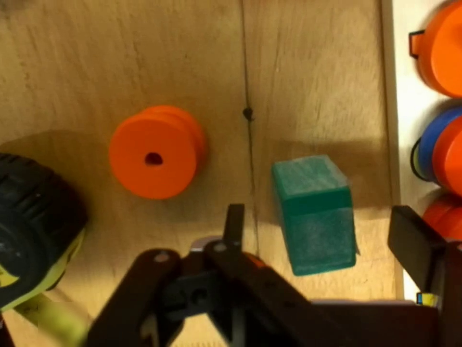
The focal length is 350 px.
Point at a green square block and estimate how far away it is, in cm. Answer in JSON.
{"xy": [316, 220], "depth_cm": 13.8}
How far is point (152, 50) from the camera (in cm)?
15.0
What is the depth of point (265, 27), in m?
0.150
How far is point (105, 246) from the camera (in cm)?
18.4
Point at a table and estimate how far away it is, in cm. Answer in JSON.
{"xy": [113, 58], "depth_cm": 15.0}
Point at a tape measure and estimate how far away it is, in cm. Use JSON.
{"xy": [13, 231], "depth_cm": 13.7}
